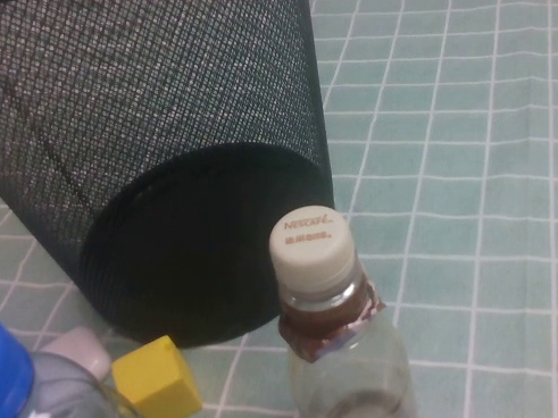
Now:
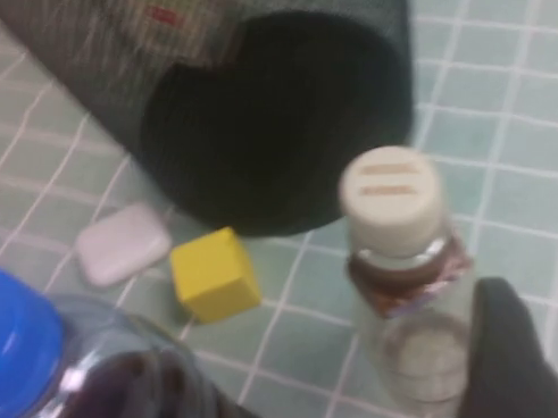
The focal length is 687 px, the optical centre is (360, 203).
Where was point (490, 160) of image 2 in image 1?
[404, 252]
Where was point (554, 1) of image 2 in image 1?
[446, 120]
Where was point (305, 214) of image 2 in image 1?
[240, 315]
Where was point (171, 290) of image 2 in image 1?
hidden
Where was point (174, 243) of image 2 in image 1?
[114, 359]
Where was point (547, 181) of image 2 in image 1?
[453, 264]
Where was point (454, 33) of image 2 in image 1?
[364, 153]
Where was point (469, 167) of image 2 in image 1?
[386, 260]
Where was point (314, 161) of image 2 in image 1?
[242, 263]
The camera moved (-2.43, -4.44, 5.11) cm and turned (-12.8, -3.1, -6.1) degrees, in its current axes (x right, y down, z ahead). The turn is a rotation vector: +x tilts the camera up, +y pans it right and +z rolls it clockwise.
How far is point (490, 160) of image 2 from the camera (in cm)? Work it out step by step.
Match in image 1: (404, 252)
Lens distortion: small
Corrected for the turn = (404, 252) rotated by (12.8, 3.1, 6.1) degrees = (445, 104)
Disparity in y = 104 - 160 = -56 px
Pixels from centre = 104 - 203 = -99 px
Depth = (focal length * move down - pixels from centre * move ahead) / disparity = (687 * (-4.44) - (-99) * 5.11) / (-56) = (-3050.28 - (-505.89)) / (-56) = -2544.39 / (-56) = 45.4 cm
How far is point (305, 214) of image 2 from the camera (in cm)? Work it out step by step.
Match in image 1: (240, 315)
Lens distortion: small
Corrected for the turn = (240, 315) rotated by (12.8, 3.1, 6.1) degrees = (276, 149)
Disparity in y = 149 - 214 = -65 px
Pixels from centre = 149 - 203 = -54 px
Depth = (focal length * move down - pixels from centre * move ahead) / disparity = (687 * (-4.44) - (-54) * 5.11) / (-65) = (-3050.28 - (-275.94)) / (-65) = -2774.34 / (-65) = 42.7 cm
